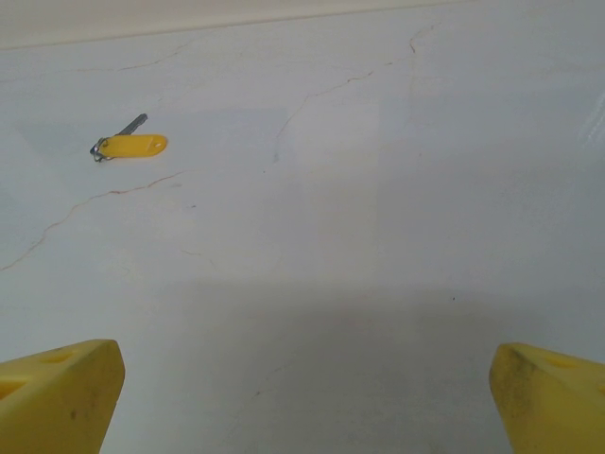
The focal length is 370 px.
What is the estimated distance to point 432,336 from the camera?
158 millimetres

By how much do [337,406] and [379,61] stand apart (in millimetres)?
262

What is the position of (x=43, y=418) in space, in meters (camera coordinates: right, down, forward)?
(-0.047, 0.035, 0.068)

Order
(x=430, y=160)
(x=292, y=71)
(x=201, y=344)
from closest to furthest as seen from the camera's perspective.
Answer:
(x=201, y=344) < (x=430, y=160) < (x=292, y=71)

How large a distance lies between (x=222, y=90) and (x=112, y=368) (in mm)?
259

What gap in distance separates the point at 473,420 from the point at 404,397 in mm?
25

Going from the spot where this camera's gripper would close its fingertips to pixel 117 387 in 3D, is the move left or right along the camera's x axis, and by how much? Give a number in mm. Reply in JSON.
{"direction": "left", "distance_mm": 48}

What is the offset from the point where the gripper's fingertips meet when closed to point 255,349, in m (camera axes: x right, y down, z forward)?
(-0.021, 0.021, 0.070)

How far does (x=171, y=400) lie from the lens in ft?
0.508

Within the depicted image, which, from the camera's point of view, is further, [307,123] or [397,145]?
[307,123]

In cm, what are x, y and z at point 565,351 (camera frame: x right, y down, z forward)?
(10.6, 5.0, 14.7)

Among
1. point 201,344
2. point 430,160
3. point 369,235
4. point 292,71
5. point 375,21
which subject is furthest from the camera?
point 375,21

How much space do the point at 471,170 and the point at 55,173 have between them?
277mm

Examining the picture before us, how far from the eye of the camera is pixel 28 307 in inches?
7.60

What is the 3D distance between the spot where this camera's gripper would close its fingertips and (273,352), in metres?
0.073

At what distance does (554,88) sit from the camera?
0.822 feet

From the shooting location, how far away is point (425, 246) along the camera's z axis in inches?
7.32

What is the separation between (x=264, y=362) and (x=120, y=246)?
0.112 metres

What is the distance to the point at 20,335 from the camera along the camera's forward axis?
0.602ft

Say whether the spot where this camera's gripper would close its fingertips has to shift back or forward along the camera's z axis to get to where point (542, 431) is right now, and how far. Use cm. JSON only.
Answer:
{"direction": "back", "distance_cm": 1.9}

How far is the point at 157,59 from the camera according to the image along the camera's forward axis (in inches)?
13.94

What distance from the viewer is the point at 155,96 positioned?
311 mm

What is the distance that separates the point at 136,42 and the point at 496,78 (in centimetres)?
34.5

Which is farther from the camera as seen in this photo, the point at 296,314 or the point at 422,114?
the point at 422,114

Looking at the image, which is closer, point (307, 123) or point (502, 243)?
point (502, 243)

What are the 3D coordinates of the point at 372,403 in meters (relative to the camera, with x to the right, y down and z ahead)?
(0.028, 0.069, 0.145)

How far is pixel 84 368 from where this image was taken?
0.080 metres
